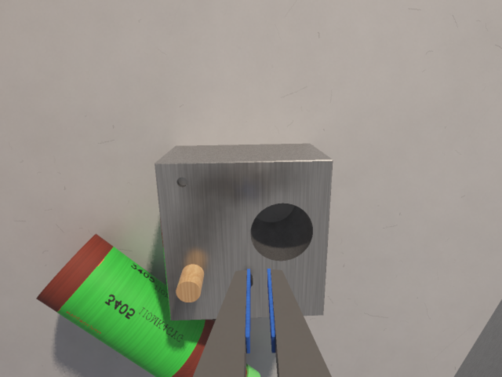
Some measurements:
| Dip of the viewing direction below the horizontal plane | 73° |
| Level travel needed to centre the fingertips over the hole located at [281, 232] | 0.7 inches |
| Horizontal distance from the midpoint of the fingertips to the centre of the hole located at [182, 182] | 1.8 inches |
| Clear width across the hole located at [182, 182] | 0.2 inches |
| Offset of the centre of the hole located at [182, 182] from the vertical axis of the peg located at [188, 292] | 2.2 inches |
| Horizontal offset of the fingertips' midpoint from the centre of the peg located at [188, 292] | 1.8 inches |
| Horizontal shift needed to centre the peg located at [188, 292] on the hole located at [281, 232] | 2.3 inches |
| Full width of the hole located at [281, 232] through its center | 1.4 inches |
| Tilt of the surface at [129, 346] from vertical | 84° |
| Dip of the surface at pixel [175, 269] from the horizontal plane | 0° |
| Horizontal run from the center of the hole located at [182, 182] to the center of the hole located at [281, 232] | 2.4 inches |
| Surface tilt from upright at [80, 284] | 62° |
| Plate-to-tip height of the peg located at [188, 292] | 0.7 inches |
